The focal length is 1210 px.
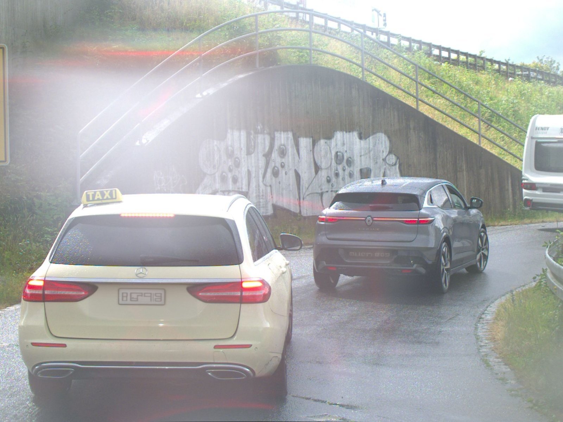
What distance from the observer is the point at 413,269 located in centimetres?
1548

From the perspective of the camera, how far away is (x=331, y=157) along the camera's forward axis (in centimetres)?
2716

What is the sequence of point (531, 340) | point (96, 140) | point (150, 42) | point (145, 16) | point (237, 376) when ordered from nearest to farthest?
1. point (237, 376)
2. point (531, 340)
3. point (96, 140)
4. point (150, 42)
5. point (145, 16)

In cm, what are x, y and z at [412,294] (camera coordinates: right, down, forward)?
(171, 108, 1577)

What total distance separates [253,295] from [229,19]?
877 inches

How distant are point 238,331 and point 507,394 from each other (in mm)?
2450

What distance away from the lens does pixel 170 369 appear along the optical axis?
24.7 ft

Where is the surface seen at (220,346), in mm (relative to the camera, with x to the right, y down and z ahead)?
(-385, 852, 7612)

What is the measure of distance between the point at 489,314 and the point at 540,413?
5901mm

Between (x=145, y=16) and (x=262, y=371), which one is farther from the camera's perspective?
(x=145, y=16)

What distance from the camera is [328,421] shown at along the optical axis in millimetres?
8021

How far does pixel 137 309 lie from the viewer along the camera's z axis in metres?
7.73

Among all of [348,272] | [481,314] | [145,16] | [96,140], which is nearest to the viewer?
[481,314]

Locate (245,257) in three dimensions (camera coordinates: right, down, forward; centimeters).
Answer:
(-23, 30, 772)

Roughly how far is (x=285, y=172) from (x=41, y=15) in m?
6.67

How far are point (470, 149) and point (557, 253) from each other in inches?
660

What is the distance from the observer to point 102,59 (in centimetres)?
2514

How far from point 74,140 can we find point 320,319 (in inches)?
439

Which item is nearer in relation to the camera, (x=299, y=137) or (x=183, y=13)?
(x=299, y=137)

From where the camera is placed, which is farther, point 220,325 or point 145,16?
point 145,16

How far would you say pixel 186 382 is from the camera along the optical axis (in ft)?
24.8

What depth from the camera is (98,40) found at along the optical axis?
27362mm

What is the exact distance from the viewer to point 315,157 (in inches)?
1055
